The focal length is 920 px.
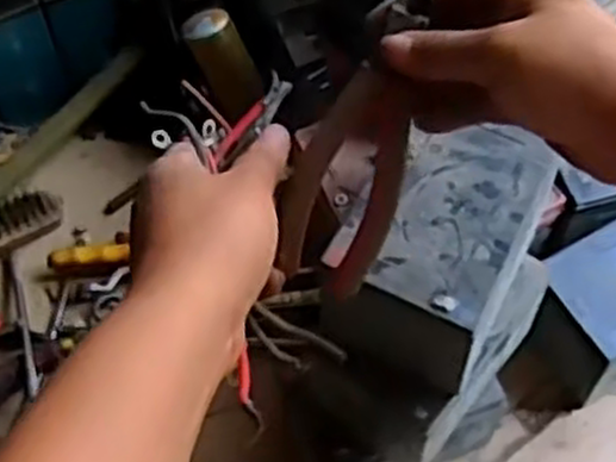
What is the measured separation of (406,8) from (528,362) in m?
0.46

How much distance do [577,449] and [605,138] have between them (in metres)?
0.48

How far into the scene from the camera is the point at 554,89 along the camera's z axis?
350mm

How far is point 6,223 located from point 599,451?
56.0cm

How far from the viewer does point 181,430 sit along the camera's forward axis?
1.060 ft

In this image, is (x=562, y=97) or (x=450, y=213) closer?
(x=562, y=97)

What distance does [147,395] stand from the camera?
0.30m

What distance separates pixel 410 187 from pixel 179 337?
26.5cm

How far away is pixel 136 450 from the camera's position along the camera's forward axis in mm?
293

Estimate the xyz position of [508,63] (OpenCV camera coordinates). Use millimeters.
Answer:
(79, -66, 355)

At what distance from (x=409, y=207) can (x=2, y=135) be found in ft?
1.83

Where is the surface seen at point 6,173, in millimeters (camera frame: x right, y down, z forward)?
(-297, -58, 915)

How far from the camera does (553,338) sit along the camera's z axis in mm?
767

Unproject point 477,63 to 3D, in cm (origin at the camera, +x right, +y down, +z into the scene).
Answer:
(6.9, -6.8, 36.6)

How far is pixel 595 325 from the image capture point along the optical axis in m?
0.71

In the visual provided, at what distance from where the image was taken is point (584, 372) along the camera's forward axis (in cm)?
76.3

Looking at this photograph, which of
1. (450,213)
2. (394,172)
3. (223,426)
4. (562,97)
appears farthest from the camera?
(223,426)

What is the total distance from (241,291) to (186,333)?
0.128 feet

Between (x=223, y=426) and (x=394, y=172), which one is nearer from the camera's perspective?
(x=394, y=172)

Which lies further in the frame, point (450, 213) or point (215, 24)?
point (215, 24)

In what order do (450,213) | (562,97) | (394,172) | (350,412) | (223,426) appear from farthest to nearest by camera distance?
(223,426) → (350,412) → (450,213) → (394,172) → (562,97)

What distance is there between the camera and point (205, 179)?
383 mm

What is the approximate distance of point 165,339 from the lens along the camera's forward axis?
1.048ft
